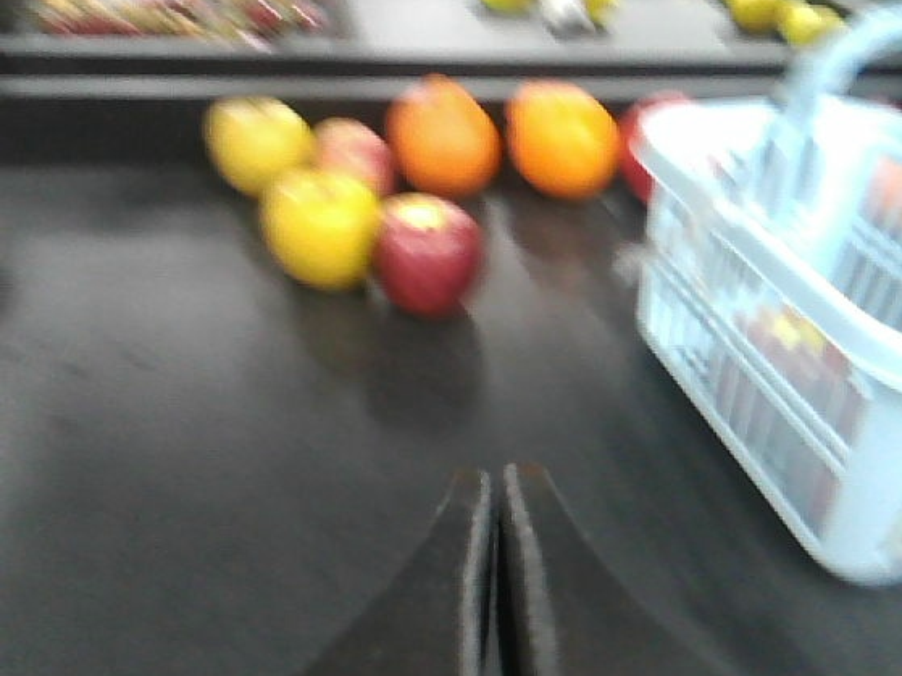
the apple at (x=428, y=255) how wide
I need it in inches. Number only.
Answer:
2.9
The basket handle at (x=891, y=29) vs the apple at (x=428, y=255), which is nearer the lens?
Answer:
basket handle
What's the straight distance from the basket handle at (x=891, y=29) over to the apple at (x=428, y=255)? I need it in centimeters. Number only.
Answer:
30.2
